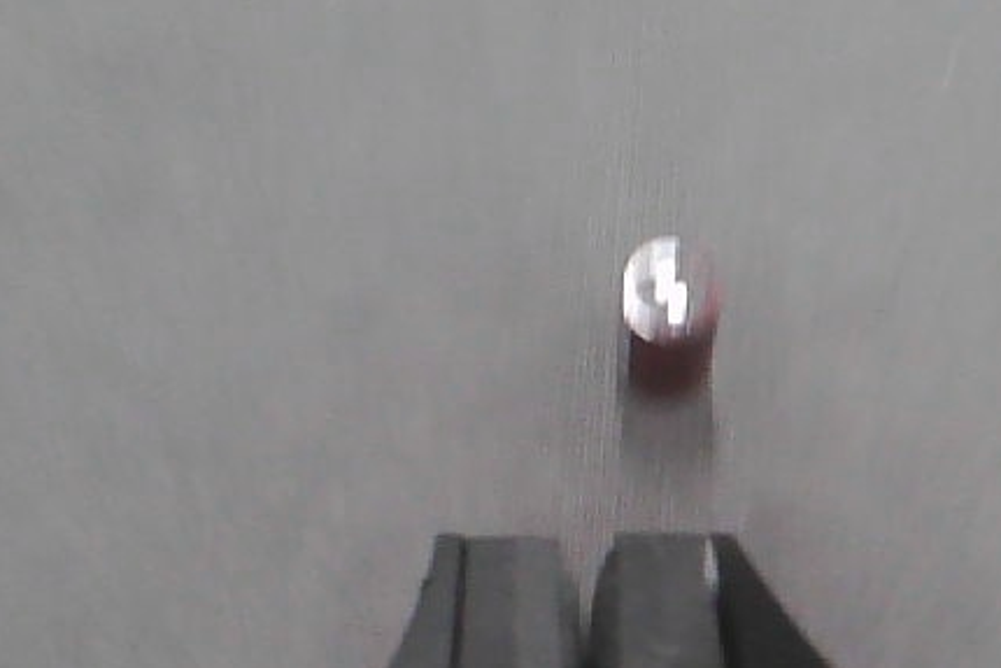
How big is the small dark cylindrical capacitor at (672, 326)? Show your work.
Real size ≈ 5.0 cm
Opposite edges: (672, 238), (672, 392)
Size in the image = 392 - 238 = 154 px
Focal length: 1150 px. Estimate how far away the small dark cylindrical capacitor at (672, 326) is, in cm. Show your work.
Distance = focal length × real size / size in the image = 1150 × 5.0 / 154 = 37.3 cm
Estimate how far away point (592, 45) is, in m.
0.496
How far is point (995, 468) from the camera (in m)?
0.364
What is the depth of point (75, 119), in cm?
46.0
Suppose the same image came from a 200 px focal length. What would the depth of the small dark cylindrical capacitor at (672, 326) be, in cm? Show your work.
Distance = focal length × real size / size in the image = 200 × 5.0 / 154 = 6.5 cm
